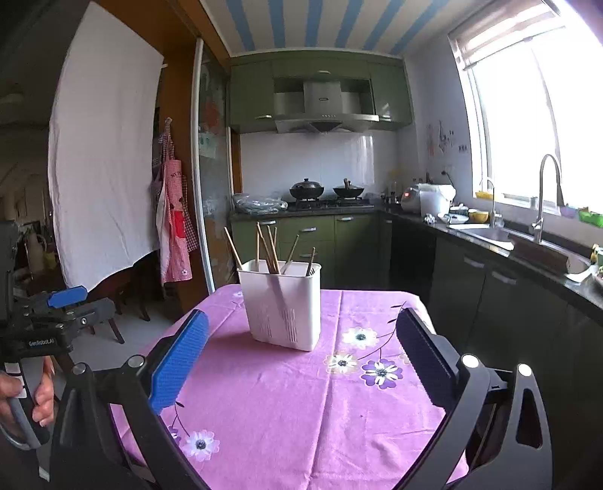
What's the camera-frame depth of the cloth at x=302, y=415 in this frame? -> ~26.9 cm
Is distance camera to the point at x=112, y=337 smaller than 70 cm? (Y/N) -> N
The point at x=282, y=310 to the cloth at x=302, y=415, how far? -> ~18.5 cm
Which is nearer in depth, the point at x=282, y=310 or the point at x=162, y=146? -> the point at x=282, y=310
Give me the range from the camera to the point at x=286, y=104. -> ~212.2 cm
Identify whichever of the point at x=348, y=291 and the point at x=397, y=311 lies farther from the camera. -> the point at x=348, y=291
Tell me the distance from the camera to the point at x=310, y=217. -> ~193.9 cm
